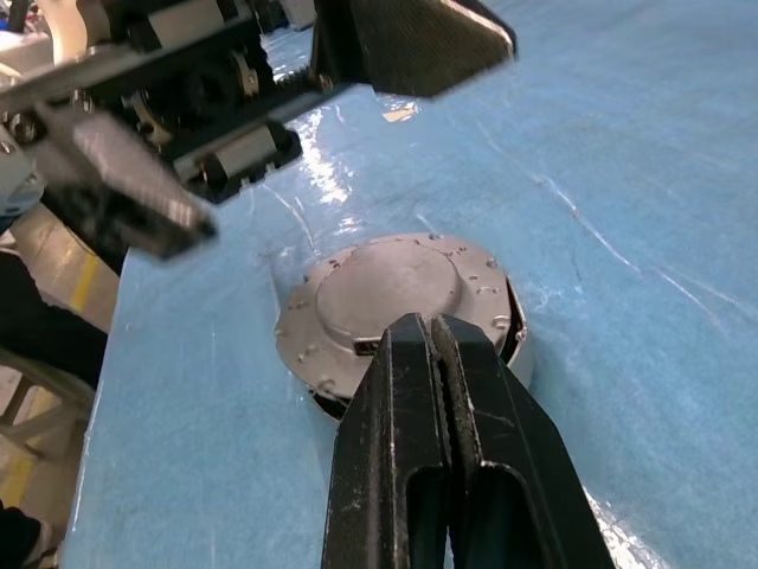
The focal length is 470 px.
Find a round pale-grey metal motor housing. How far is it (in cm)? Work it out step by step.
Pixel: (335, 317)
Edges: (278, 325), (518, 305)
Apparent span = sqrt((518 - 278)^2 + (325 - 305)^2) = 241 px
Real span ≈ 9.1 cm
Distance = focal length * real span / apparent span = 470 * 9.1 / 241 = 17.7 cm
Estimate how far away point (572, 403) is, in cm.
16.5
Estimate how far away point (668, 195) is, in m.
0.227
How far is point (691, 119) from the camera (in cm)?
25.9
